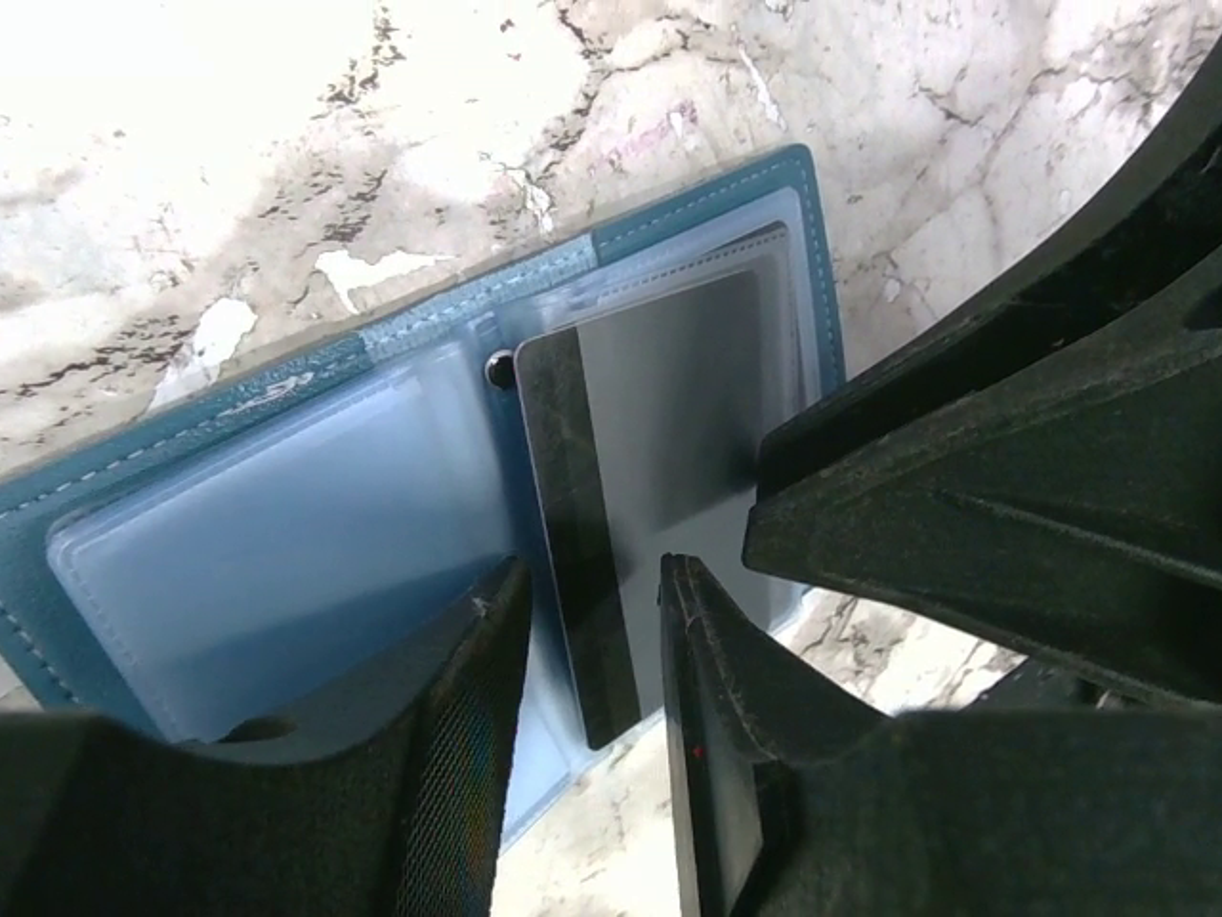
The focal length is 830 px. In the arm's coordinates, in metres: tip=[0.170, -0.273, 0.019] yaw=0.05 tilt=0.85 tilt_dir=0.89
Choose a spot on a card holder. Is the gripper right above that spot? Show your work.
Card holder: at (224, 553)
Going straight down, the gripper lands at: (575, 561)
Gap right in the picture ≈ -0.058 m
Gap up in the picture ≈ 0.015 m
Picture right, in the arm's axes = (cos(yaw), sin(yaw)) = (cos(0.05), sin(0.05)) = (0.999, 0.050)
Picture up, in the arm's axes = (-sin(yaw), cos(yaw)) = (-0.050, 0.999)
Move = gap right × picture right + gap up × picture up = -0.058 × (0.999, 0.050) + 0.015 × (-0.050, 0.999) = (-0.059, 0.012) m
New position = tip + move = (0.170, -0.273) + (-0.059, 0.012) = (0.111, -0.261) m
Distance to move = √((-0.059)² + 0.012²) = 0.060 m
Lined up (within 0.02 m)? 0.060 ≥ 0.02, so no
